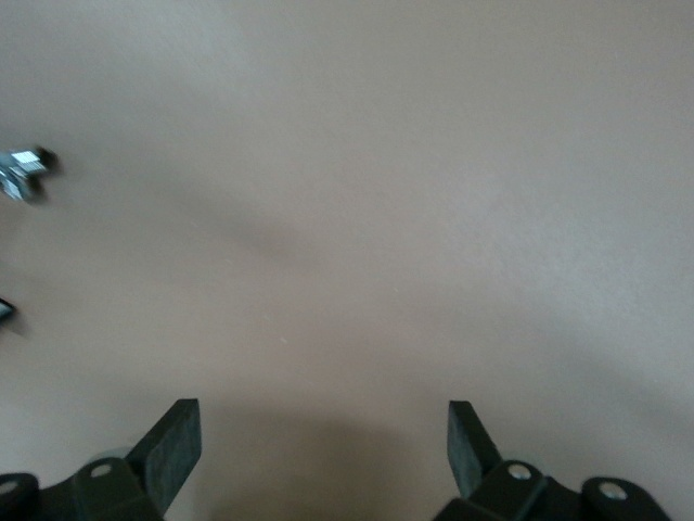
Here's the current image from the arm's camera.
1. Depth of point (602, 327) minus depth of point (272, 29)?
About 49 mm
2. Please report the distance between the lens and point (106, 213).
About 356 mm
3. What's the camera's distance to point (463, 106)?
About 336 mm
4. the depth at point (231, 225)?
About 358 mm
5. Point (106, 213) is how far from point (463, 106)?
About 311 mm
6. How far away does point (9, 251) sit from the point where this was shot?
About 364 mm
